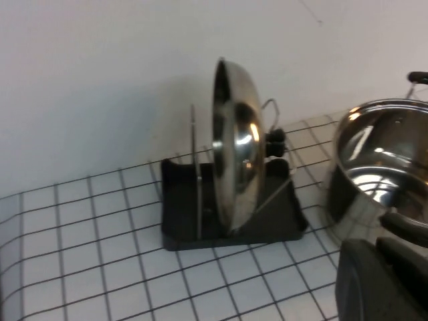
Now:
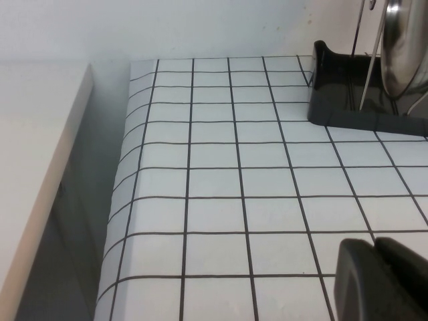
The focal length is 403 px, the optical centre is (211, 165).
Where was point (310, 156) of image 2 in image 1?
[166, 291]
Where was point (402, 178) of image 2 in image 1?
[232, 297]
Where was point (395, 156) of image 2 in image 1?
[227, 274]
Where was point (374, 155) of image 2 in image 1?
[213, 276]
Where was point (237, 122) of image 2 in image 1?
[104, 265]
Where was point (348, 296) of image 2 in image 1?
on the gripper
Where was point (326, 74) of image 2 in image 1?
[173, 181]
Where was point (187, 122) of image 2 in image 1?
[59, 278]
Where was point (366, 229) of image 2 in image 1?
out of view
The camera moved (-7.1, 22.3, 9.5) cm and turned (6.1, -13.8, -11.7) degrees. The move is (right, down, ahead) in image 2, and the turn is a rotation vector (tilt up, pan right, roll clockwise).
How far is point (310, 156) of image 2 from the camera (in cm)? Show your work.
In image 1: (166, 291)
Lens distortion: small
With the camera's turn undone = (166, 291) rotated by (-6.1, 13.8, 11.7) degrees = (233, 337)
Shift in y = 337 − 156 = 181 px
Pixels from centre = 337 − 165 = 172 px
Depth = (focal length × move down − pixels from centre × move ahead) ÷ shift = (403 × 22.3 − 172 × 9.5) ÷ 181 = (8986.9 − 1634) ÷ 181 = 7352.9 ÷ 181 = 40.6 cm
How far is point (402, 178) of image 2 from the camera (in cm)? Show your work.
In image 1: (232, 297)
Lens distortion: small
With the camera's turn undone = (232, 297) rotated by (-6.1, 13.8, 11.7) degrees = (300, 364)
Shift in y = 364 − 178 = 186 px
Pixels from centre = 364 − 165 = 199 px
Depth = (focal length × move down − pixels from centre × move ahead) ÷ shift = (403 × 22.3 − 199 × 9.5) ÷ 186 = (8986.9 − 1890.5) ÷ 186 = 7096.4 ÷ 186 = 38.2 cm
